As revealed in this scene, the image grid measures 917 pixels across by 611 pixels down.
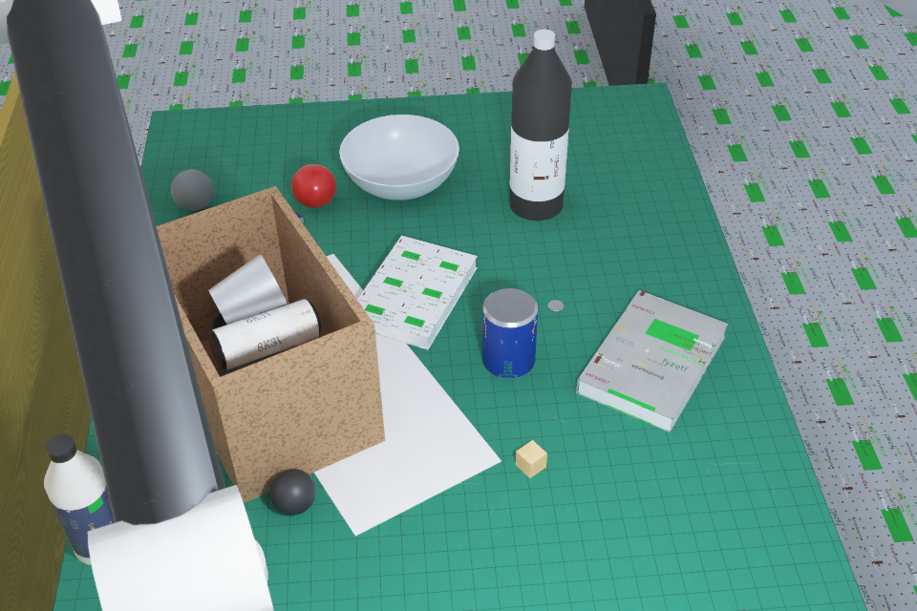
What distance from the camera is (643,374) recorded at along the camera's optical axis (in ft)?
4.929

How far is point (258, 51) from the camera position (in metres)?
3.823

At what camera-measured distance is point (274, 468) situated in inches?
54.34

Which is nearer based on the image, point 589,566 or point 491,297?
point 589,566

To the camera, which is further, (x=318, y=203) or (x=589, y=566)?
(x=318, y=203)

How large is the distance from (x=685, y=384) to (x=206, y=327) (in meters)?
0.671

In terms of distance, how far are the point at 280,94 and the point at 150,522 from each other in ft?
10.300

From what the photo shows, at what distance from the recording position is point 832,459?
8.377 ft

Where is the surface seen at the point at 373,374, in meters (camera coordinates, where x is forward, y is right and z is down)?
(1.364, -0.104, 0.085)

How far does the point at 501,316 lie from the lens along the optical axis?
146.9 cm

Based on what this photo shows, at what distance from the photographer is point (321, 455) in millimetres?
1412

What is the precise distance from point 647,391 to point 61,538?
106.5 cm

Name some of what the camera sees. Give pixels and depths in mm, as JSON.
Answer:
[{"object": "book", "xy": [416, 290], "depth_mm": 1627}, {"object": "bottle", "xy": [540, 132], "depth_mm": 1655}]

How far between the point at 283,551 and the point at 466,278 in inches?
20.36

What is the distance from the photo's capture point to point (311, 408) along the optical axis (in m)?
1.344

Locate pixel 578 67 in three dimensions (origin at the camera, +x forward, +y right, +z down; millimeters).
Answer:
(3729, 403, -800)

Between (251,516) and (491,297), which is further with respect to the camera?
(491,297)

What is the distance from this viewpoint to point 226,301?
1.367m
